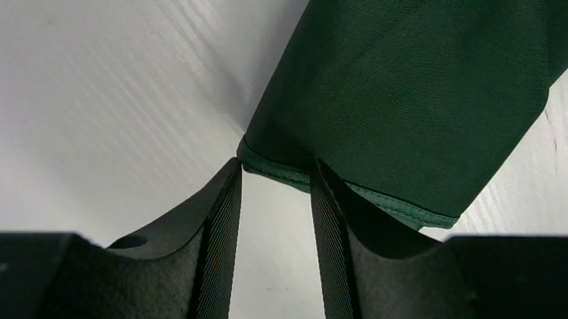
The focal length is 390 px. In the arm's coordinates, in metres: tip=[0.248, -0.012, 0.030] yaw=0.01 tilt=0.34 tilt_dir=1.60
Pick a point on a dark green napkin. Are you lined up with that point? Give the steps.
Dark green napkin: at (455, 1)
Going straight down, the gripper lands at: (274, 169)
Offset right in the picture ≈ 0.057 m
Offset up in the picture ≈ 0.063 m
Picture right, in the arm's axes = (cos(yaw), sin(yaw)) = (cos(0.01), sin(0.01)) = (1.000, 0.010)
Picture up, in the arm's axes = (-sin(yaw), cos(yaw)) = (-0.010, 1.000)
Move = offset right * picture right + offset up * picture up = 0.057 * (1.000, 0.010) + 0.063 * (-0.010, 1.000) = (0.056, 0.064) m
Target = tip + move = (0.248, -0.012) + (0.056, 0.064) = (0.304, 0.052) m
Distance to move = sqrt(0.056^2 + 0.064^2) = 0.085 m
Lined up (within 0.02 m)? 0.085 >= 0.02, so no
